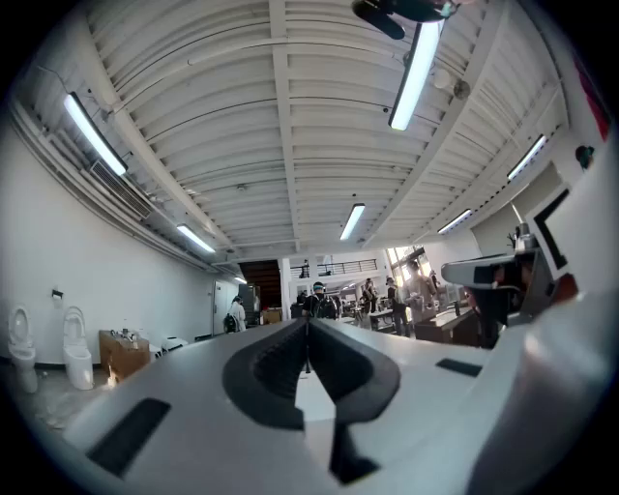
1. Camera-to-spot at pixel 306,137 range? A rough figure will do.
1.4 m
2. Farther one, the spot at pixel 335,189 or the spot at pixel 254,225?
the spot at pixel 254,225
3. Quick one: depth of the spot at pixel 196,312? A rough figure will do.
3.4 m
4. Give the depth of the spot at pixel 316,204 relative to the camera. A rough figure will do.
2.5 m
5. Give me the range from the camera to the spot at pixel 252,253. A rough figure will do.
3.9 m
6. Between the spot at pixel 252,253 and the spot at pixel 306,137, how far is it? A rough figure will do.
3.2 m
7. Range to the spot at pixel 183,190? A rough figure will do.
1.6 m
